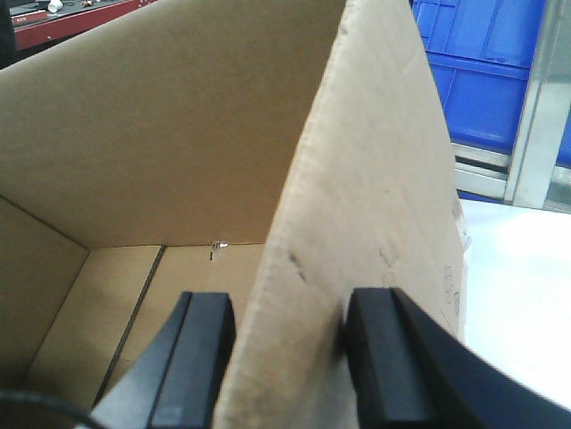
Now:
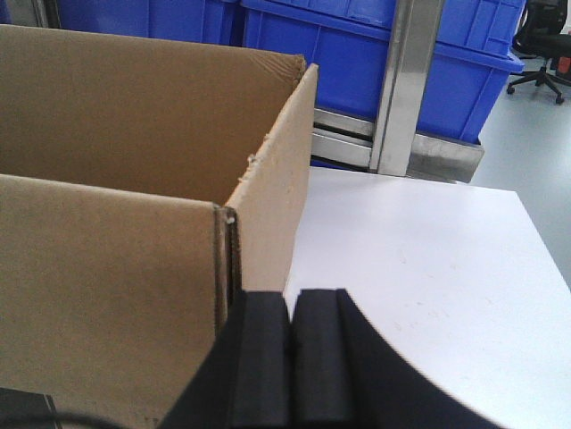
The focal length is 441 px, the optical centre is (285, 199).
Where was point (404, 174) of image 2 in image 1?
[541, 207]
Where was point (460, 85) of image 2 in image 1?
out of view
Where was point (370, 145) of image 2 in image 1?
[506, 177]
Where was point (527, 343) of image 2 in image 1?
out of view
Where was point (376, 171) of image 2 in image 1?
[512, 202]
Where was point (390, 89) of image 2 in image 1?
[528, 126]
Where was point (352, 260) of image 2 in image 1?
[487, 296]
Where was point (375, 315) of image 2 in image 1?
[508, 351]
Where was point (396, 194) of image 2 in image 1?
[533, 228]
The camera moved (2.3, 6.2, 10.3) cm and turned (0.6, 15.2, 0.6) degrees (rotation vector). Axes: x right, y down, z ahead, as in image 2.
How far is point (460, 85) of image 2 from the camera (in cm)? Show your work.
In image 1: out of view, so can't triangulate
Depth ≈ 74.4 cm
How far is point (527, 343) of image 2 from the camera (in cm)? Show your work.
In image 1: out of view, so can't triangulate
Depth ≈ 46.5 cm
